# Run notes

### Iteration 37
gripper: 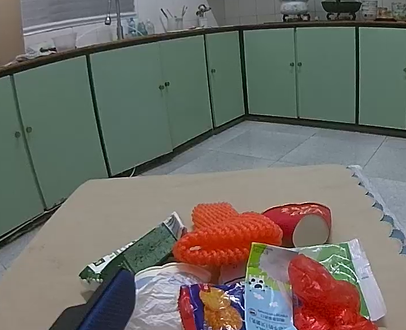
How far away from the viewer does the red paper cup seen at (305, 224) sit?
399 mm.
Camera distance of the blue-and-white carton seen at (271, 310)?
296 mm.
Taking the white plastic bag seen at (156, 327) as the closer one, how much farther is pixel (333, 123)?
2076 mm.
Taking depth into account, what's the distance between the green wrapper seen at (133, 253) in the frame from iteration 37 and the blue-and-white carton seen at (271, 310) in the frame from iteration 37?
180 mm.
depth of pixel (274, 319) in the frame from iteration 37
287 mm.

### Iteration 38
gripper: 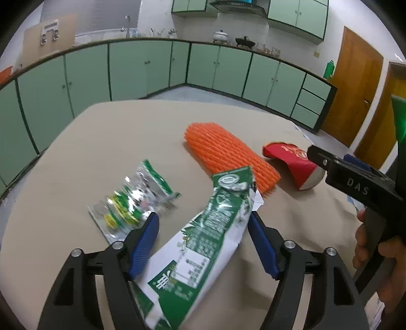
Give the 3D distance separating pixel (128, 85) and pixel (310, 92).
2144 mm.
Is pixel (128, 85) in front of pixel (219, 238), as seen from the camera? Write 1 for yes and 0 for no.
0
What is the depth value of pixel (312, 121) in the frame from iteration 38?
1622 mm.
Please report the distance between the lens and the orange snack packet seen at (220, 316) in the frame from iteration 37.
305 mm.
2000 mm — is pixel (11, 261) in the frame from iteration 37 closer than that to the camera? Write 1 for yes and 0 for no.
1
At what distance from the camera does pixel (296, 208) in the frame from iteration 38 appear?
165 mm.
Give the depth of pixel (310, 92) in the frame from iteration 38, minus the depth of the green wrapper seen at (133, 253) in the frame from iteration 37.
1018 mm.
